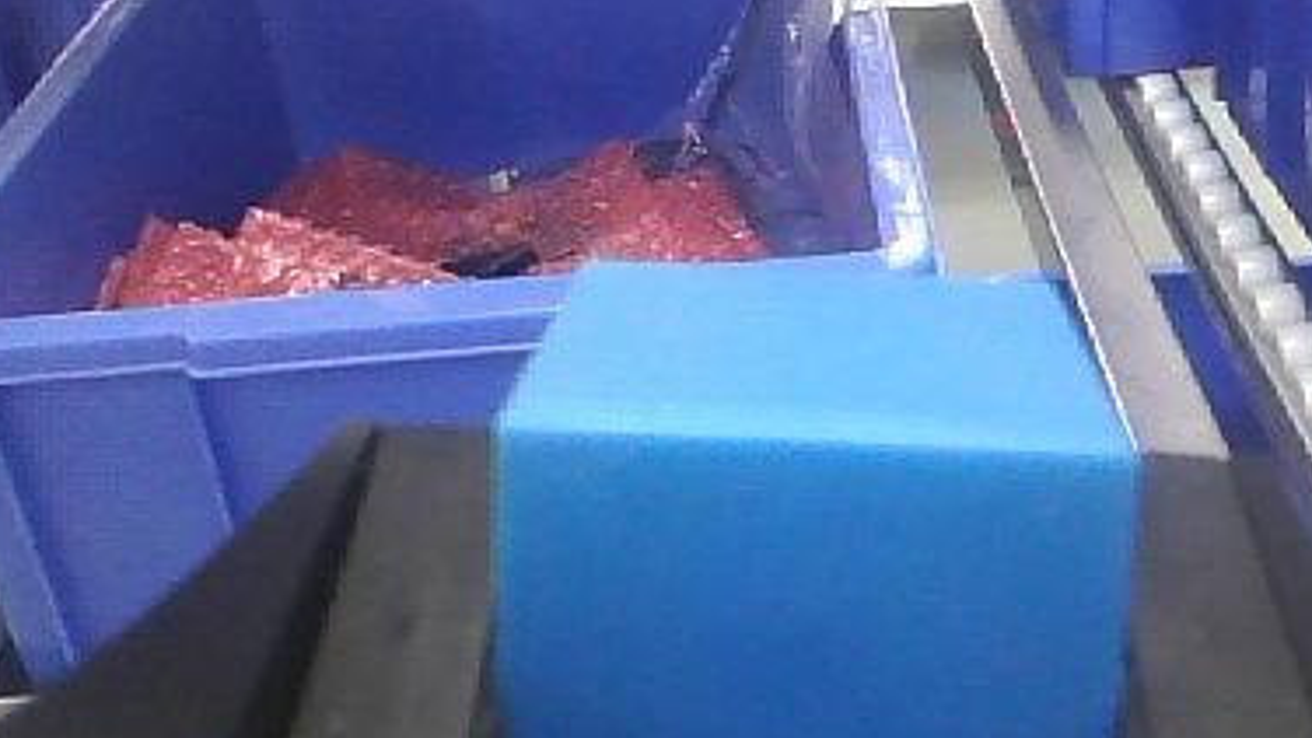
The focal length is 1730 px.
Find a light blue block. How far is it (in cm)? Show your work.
Position in the image: (813, 690)
Edge pixels: (502, 633), (1128, 633)
Apparent size = 1128 − 502 = 626 px
True size ≈ 3.3 cm
Depth = focal length × true size / apparent size = 1730 × 3.3 / 626 = 9.1 cm
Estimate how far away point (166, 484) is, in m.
0.574
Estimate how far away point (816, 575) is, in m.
0.090
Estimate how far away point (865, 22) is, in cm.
71.9
